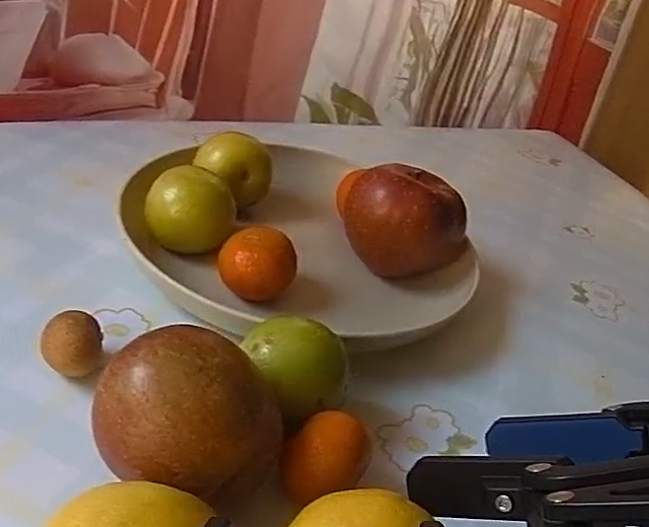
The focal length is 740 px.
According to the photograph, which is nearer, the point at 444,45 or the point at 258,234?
the point at 258,234

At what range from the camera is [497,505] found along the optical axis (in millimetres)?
200

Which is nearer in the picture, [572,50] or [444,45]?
[444,45]

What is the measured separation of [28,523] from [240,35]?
1.716 feet

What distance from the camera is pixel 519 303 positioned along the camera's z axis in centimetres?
42.8

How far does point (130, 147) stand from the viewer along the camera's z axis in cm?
49.2

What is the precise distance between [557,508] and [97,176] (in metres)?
0.365

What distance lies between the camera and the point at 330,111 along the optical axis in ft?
2.458

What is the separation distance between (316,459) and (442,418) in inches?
3.70

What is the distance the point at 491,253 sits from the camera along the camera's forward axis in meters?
0.475

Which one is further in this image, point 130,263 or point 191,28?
point 191,28

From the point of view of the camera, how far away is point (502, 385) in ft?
1.175

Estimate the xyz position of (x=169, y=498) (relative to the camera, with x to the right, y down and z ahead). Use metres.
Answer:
(-0.044, 0.065, 0.197)

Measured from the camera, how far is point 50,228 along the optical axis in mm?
385

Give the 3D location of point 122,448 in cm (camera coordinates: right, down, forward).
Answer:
(-6.2, 5.6, 21.7)

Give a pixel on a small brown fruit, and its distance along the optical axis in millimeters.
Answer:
(71, 343), 281 millimeters

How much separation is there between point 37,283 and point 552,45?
654mm

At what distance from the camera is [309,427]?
25.9cm
